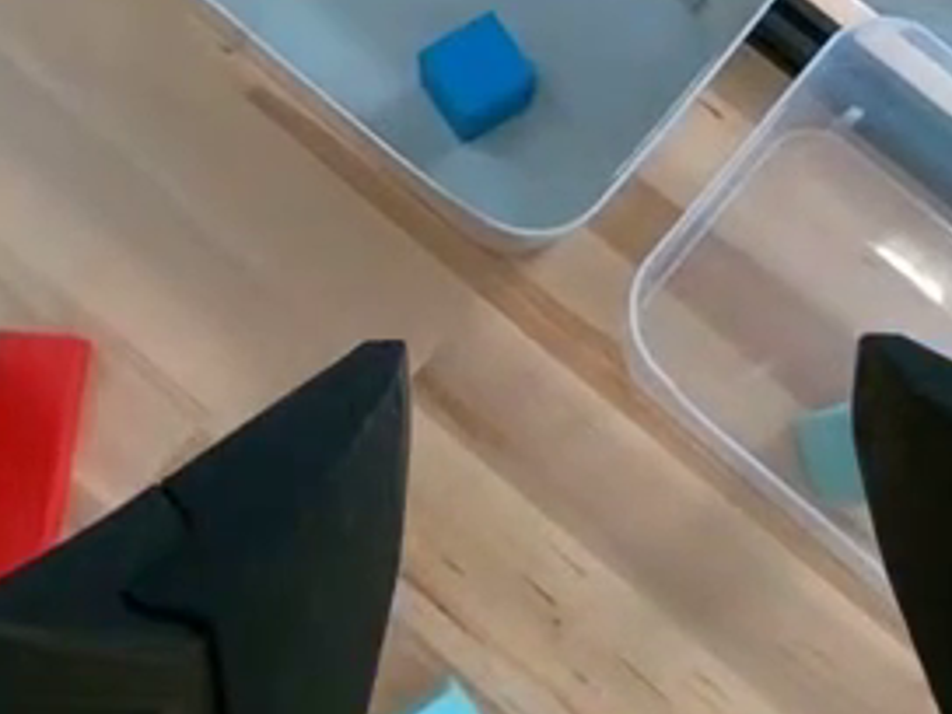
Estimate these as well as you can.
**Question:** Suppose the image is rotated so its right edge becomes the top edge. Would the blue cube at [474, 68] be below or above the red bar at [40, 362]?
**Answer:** above

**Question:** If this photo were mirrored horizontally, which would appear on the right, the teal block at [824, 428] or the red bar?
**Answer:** the red bar

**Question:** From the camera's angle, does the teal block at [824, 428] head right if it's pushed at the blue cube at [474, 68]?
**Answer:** no

